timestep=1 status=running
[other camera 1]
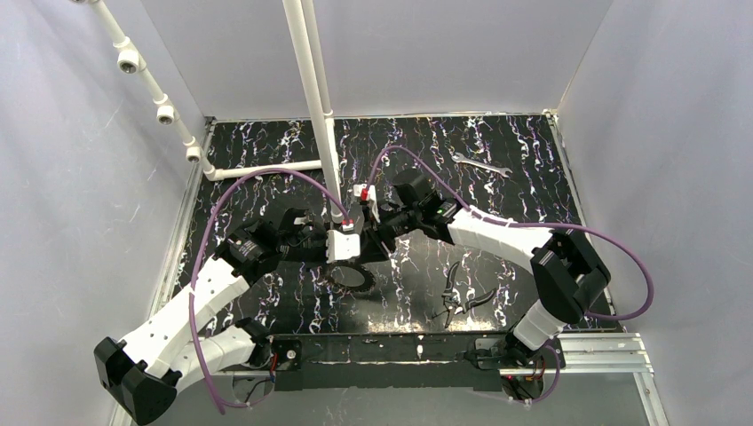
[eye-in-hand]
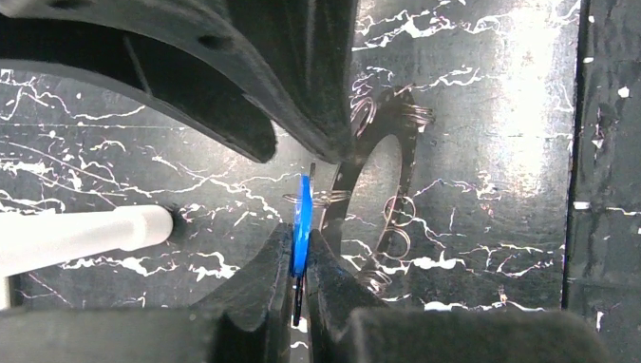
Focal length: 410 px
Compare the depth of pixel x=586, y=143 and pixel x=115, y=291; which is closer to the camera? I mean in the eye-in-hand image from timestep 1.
pixel x=586, y=143

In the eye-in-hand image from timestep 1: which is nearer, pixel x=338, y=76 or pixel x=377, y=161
pixel x=338, y=76

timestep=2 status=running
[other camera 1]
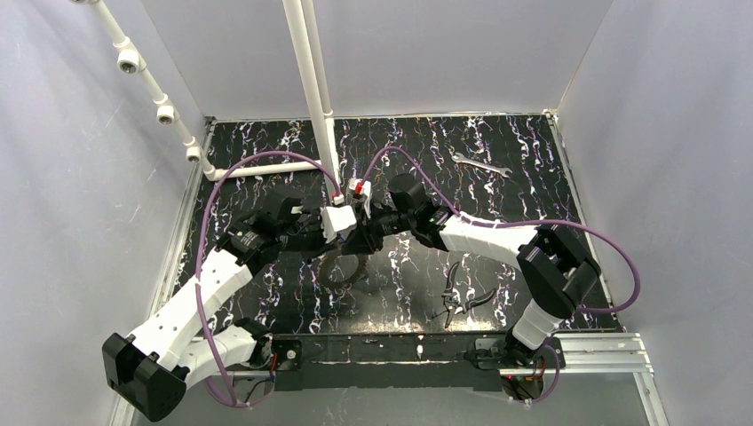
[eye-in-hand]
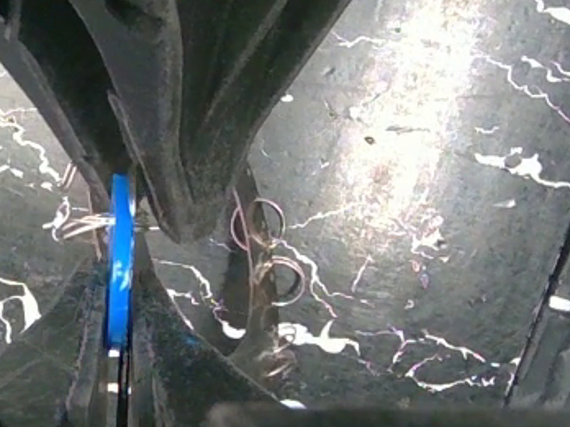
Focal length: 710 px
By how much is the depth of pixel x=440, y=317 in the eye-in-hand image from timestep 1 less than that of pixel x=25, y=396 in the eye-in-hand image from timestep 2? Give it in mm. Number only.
42

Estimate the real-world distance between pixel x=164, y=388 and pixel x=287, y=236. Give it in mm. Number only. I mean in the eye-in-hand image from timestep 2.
229

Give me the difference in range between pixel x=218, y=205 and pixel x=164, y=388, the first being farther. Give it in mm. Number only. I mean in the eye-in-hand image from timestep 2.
73

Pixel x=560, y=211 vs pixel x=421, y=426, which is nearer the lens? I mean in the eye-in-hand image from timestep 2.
pixel x=421, y=426

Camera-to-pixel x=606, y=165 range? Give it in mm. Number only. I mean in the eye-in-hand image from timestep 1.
274

